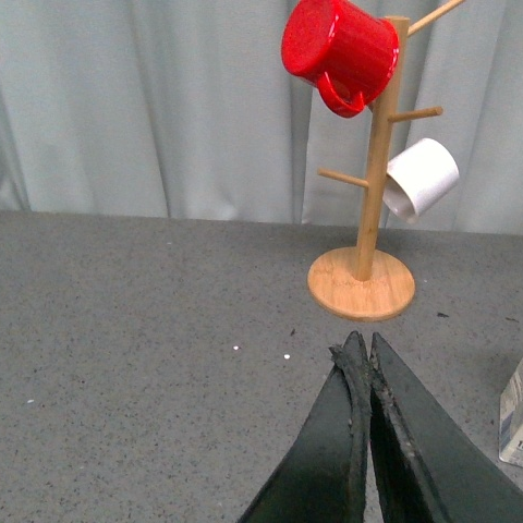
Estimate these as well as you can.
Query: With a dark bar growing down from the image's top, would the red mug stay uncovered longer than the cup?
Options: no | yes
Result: no
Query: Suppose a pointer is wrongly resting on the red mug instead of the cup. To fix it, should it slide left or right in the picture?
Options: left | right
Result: right
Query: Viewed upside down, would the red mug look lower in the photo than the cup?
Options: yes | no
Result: yes
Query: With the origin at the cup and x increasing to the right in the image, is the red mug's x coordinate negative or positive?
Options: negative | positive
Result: negative
